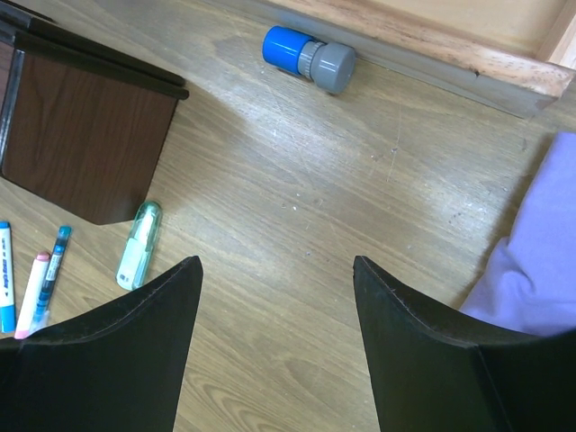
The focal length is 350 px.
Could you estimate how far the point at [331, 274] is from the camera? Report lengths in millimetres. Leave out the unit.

284

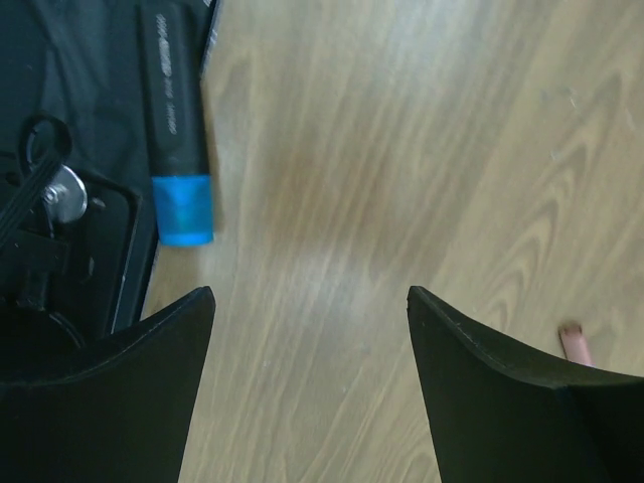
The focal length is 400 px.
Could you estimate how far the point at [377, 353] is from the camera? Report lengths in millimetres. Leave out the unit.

228

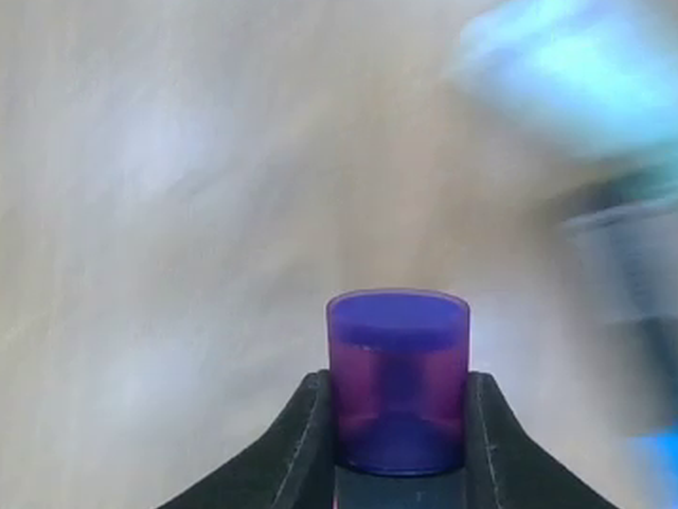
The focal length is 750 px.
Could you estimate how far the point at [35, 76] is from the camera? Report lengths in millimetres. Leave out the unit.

204

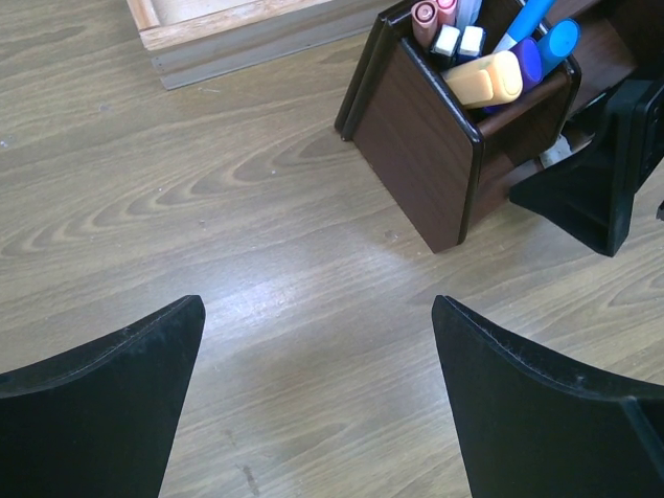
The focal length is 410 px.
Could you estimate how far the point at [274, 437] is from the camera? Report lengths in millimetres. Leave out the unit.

300

